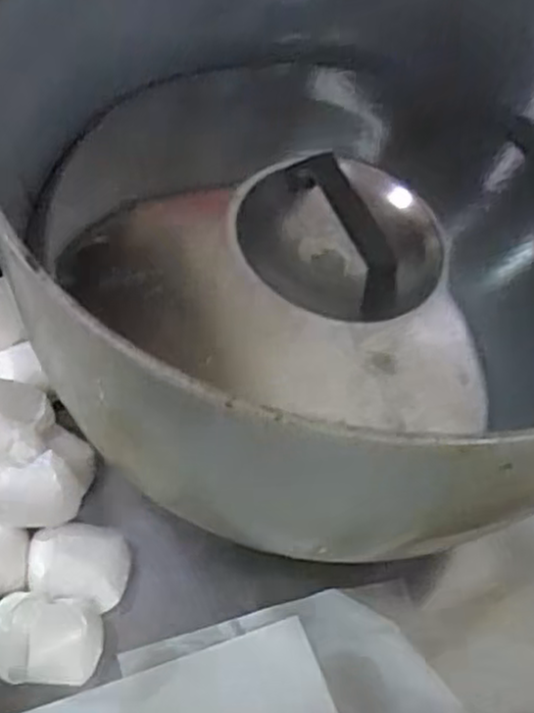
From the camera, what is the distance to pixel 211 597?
628mm

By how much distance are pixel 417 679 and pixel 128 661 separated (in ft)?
0.788

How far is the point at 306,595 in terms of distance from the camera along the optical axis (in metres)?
0.631

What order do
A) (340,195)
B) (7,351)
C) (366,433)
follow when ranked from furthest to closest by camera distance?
(7,351), (340,195), (366,433)

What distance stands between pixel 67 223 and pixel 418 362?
41.1 cm

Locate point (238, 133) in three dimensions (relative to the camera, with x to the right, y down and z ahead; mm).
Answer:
(-29, -201, 705)

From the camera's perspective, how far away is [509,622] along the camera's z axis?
3.708 ft

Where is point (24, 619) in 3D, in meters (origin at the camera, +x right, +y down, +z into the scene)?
(-0.187, 0.204, 0.536)

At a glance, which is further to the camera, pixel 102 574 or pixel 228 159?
pixel 228 159

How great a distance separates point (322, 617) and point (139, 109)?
0.472 meters

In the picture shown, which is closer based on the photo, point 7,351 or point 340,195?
point 340,195

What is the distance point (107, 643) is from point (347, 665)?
20.3 cm

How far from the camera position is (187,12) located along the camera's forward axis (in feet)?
2.034

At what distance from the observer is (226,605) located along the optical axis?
24.60 inches

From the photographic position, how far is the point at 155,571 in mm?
633

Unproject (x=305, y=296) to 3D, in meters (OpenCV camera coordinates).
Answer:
(0.025, -0.039, 0.518)

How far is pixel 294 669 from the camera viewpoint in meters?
0.585

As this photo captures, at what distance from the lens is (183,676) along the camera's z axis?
1.915ft

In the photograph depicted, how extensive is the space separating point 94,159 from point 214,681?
48.4cm

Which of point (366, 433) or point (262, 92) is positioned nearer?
point (366, 433)

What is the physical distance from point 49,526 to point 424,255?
1.188 ft

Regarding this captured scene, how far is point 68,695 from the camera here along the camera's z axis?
564mm

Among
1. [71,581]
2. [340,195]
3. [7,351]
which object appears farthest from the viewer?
[7,351]
